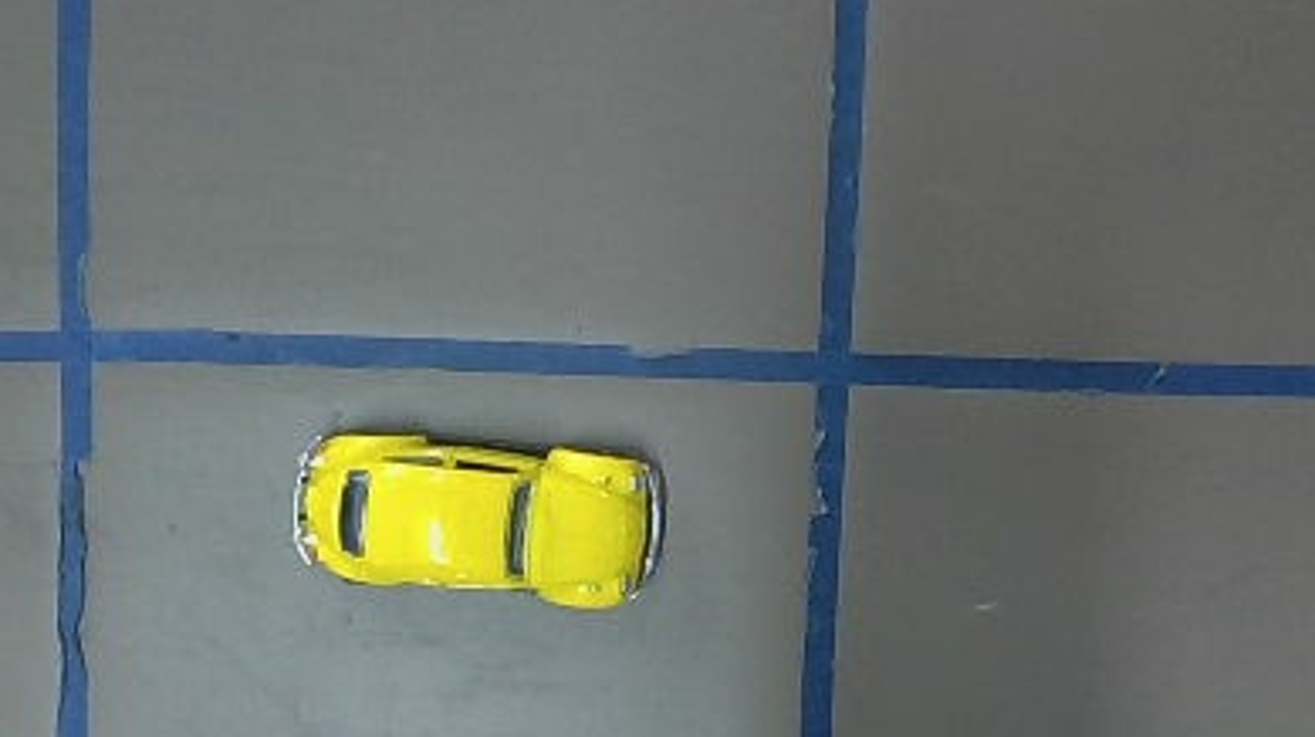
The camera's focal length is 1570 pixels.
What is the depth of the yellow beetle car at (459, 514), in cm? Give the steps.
True size ≈ 11.4 cm
Endpoints: (294, 496), (660, 538)
Size in pixels = √((660 - 294)² + (538 - 496)²) = 368 px
Depth = focal length · true size / size in pixels = 1570 · 11.4 / 368 = 48.6 cm
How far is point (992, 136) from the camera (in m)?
0.484
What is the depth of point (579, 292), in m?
0.494
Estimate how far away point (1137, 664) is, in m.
0.498
